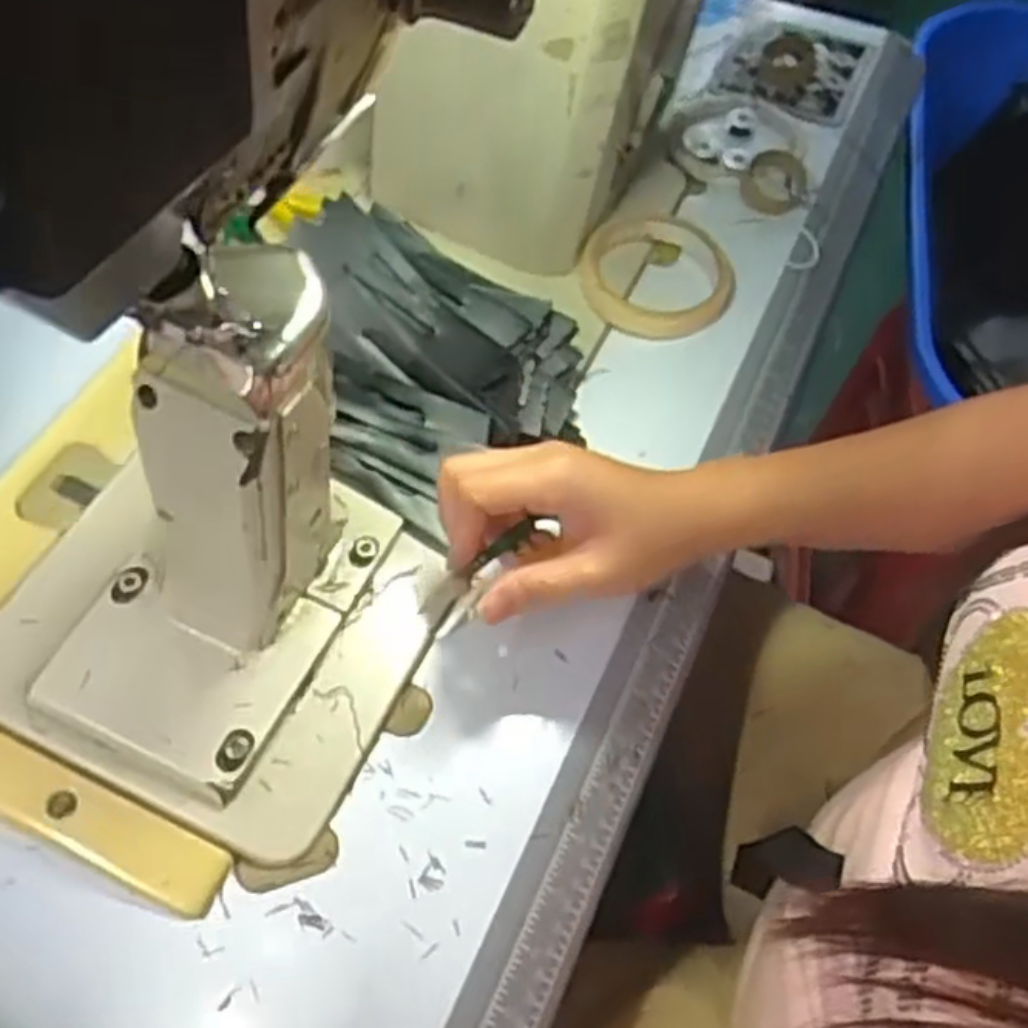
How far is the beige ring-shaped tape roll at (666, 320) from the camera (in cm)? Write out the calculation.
Edges: (579, 277), (736, 277)
True span ≈ 9.3 cm
Apparent span = 736 - 579 = 157 px
Focal length ≈ 1020 px
Distance = focal length · true span / apparent span = 1020 · 9.3 / 157 = 60.4 cm
